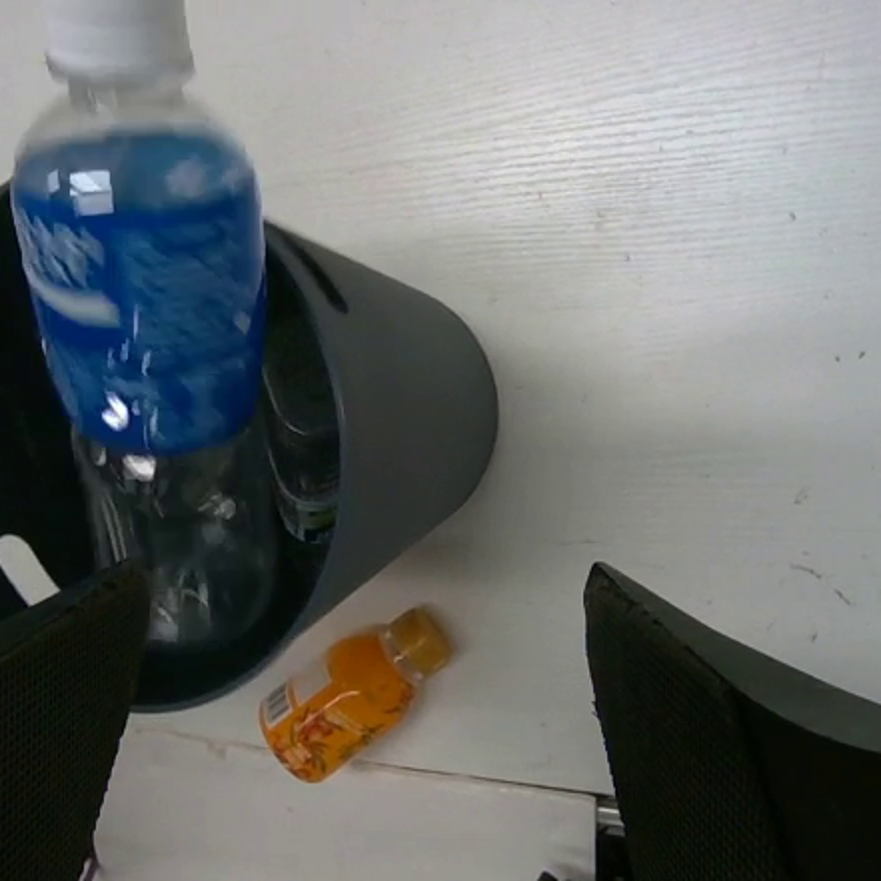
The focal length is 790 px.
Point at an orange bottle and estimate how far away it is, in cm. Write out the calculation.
Position in the image: (350, 698)
Opposite edges: (277, 753), (437, 628)
Size in pixels = sqrt((437 - 277)^2 + (753 - 628)^2) = 203 px
Real size: about 12.2 cm
Distance = focal length * real size / size in pixels = 790 * 12.2 / 203 = 47.5 cm
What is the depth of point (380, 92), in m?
0.462
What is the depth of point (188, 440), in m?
0.233
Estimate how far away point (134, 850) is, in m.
0.633
